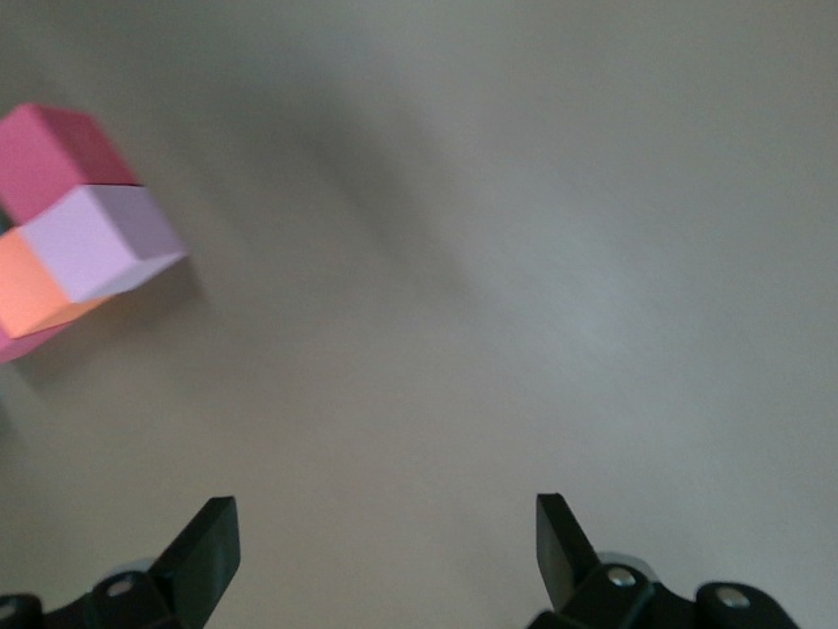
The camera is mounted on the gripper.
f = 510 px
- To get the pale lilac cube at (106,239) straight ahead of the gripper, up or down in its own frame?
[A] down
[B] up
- [B]
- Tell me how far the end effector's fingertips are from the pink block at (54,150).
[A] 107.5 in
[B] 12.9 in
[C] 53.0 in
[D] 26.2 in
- [B]
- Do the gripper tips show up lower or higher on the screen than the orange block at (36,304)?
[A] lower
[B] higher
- [A]
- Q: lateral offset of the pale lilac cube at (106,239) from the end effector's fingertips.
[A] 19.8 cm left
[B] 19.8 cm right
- [A]
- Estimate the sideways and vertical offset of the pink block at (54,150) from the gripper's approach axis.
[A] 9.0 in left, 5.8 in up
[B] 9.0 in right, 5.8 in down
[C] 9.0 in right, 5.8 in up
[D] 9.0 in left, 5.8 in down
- [A]
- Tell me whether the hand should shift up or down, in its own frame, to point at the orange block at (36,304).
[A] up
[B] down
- [A]
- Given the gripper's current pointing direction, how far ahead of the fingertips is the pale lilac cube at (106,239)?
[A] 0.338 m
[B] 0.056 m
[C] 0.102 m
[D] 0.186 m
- [D]
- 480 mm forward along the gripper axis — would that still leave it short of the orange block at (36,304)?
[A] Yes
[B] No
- [B]
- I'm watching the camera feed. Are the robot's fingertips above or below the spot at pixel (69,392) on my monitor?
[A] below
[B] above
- [A]
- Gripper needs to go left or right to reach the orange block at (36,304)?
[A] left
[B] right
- [A]
